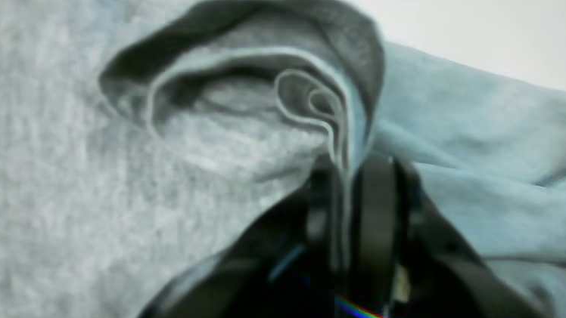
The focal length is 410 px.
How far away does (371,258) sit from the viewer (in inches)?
3.60

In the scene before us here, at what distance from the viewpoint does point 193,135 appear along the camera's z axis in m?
0.162

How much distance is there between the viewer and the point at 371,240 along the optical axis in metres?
0.092

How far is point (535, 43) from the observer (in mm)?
238

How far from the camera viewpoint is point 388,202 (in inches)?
3.72

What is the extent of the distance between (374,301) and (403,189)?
0.093ft

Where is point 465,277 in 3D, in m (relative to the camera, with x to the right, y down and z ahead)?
(0.034, 0.022, 0.071)

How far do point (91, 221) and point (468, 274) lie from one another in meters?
0.129

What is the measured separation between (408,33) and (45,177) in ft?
0.552

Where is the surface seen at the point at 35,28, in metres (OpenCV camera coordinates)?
(-0.078, -0.042, 0.158)

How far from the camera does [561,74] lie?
242 millimetres

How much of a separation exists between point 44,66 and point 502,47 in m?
0.221

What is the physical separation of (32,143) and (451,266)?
139 mm

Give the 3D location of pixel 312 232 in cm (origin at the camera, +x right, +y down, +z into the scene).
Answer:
(0.7, 1.6, 9.0)

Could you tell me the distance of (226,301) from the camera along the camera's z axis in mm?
72

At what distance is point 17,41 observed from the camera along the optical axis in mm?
158

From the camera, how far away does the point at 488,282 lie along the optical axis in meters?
0.070
